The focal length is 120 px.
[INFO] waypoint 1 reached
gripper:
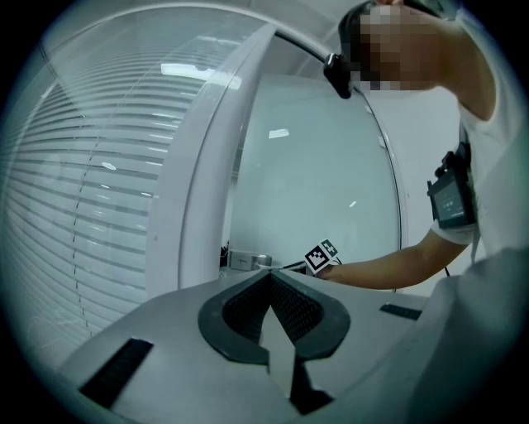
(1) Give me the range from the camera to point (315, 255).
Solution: Looks like 32.9 centimetres.
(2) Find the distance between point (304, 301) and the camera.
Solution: Its depth is about 6.4 centimetres.
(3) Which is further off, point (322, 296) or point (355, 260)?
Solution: I'd go with point (355, 260).
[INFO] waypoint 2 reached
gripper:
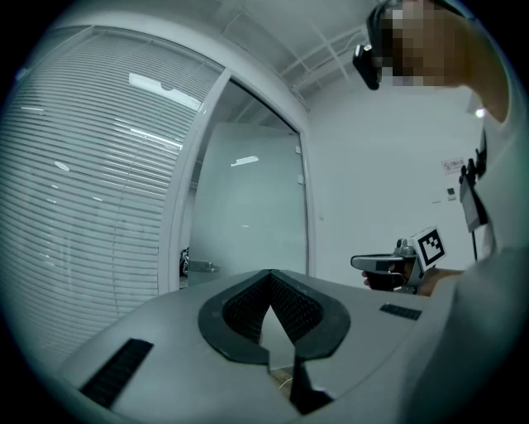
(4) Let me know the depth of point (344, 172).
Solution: 115.2 centimetres from the camera.
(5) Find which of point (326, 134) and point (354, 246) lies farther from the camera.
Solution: Probably point (326, 134).
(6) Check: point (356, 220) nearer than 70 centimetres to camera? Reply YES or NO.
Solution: NO
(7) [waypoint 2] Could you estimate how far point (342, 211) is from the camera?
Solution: I'd say 110.3 centimetres.
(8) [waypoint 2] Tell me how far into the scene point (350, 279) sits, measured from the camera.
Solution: The camera is 90.4 centimetres from point (350, 279).
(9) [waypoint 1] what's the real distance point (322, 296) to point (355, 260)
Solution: approx 64.5 centimetres
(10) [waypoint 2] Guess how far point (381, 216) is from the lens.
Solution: The camera is 84.7 centimetres from point (381, 216).
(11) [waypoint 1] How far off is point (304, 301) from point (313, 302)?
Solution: Straight line: 0.7 centimetres.
